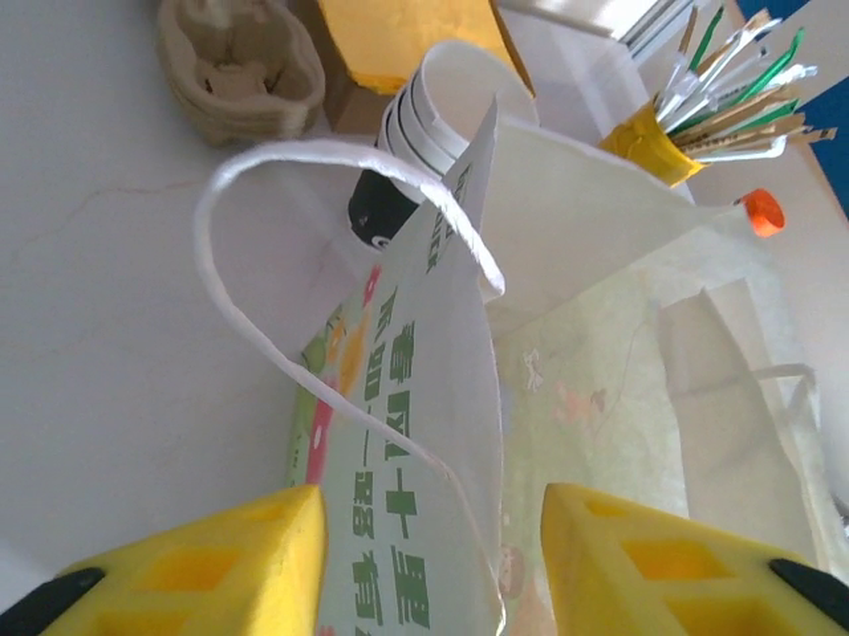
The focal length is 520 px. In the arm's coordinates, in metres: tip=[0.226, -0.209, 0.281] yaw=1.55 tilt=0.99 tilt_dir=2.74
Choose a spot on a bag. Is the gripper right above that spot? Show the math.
Bag: at (390, 484)
Where the gripper would land: (213, 547)
Gap right in the image ≈ 0.015 m
Gap up in the image ≈ 0.012 m
Image right, in the arm's axes = (cos(yaw), sin(yaw)) = (cos(1.55), sin(1.55)) = (0.021, 1.000)
Image up, in the arm's axes = (-sin(yaw), cos(yaw)) = (-1.000, 0.021)
Move = gap right · image right + gap up · image up = 0.015 · (0.021, 1.000) + 0.012 · (-1.000, 0.021) = (-0.012, 0.015) m
Goal = tip + move = (0.226, -0.209) + (-0.012, 0.015) = (0.214, -0.194) m
Distance to move = √((-0.012)² + 0.015²) = 0.019 m
Lined up (within 0.02 m)? 0.019 < 0.02, so yes
